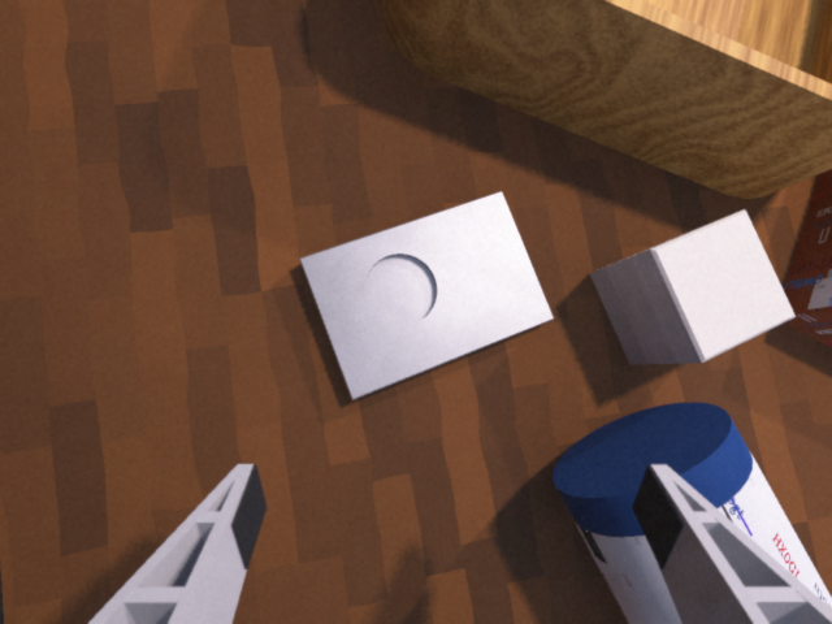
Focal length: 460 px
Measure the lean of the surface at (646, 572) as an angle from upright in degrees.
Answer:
36
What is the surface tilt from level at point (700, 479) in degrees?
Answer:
4
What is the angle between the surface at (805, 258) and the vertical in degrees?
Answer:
0
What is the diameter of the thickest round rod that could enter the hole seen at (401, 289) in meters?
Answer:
0.032
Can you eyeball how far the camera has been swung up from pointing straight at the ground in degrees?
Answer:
12
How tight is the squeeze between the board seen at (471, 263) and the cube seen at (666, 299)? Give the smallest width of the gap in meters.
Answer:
0.030
